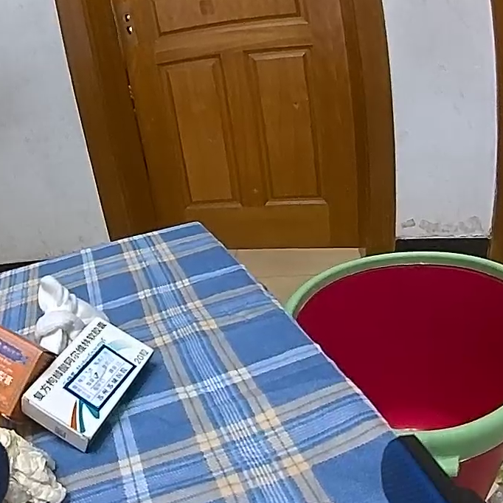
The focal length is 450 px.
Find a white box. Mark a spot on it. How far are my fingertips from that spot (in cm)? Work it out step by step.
Where the fingertips would meet: at (196, 435), depth ≈ 12.9 cm
White box: at (82, 385), depth ≈ 27.7 cm
Forward = object depth - fingertip depth = 27.7 - 12.9 = 14.8 cm
Right of the fingertips ≈ -7.0 cm
Down from the fingertips ≈ 1.0 cm
Total distance = √(forward² + right² + down²) = √(14.8² + (-7.0)² + 1.0²) = 16.4 cm
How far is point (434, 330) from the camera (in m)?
0.45
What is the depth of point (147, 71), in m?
1.48
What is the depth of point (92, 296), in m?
0.44
